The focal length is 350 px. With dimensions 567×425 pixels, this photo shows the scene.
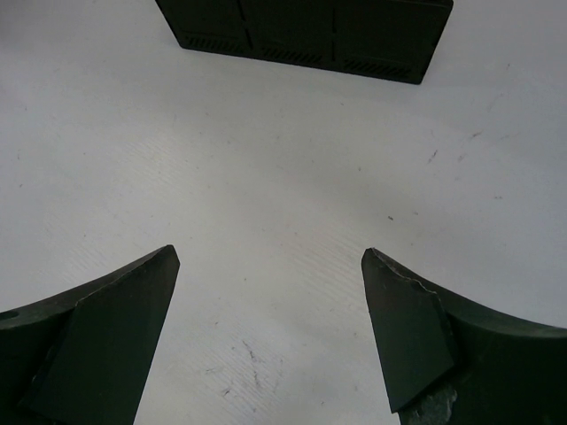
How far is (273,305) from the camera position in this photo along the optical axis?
0.29m

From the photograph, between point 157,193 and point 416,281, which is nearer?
point 416,281

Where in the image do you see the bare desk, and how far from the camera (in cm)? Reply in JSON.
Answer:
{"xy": [283, 159], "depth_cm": 32.3}

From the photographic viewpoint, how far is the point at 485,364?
0.06 meters

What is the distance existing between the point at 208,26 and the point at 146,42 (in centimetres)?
9.4

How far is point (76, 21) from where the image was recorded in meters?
0.40

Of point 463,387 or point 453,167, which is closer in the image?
point 463,387

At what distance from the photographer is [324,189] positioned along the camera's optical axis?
31.1 centimetres

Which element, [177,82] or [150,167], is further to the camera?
[177,82]

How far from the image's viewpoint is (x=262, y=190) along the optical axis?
317mm

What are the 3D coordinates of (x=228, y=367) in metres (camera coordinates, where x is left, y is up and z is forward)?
(0.045, -0.122, 0.280)

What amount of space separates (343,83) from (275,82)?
0.221 feet

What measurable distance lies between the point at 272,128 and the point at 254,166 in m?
0.04

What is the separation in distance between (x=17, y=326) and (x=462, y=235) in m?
0.30

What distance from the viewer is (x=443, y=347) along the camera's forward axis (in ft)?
0.25

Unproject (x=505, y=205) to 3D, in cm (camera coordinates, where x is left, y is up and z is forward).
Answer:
(-18.7, 1.0, 28.9)

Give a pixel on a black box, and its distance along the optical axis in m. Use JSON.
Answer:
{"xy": [310, 31], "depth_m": 0.297}

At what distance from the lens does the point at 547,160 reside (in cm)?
29.5

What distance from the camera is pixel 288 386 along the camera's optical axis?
0.27 metres
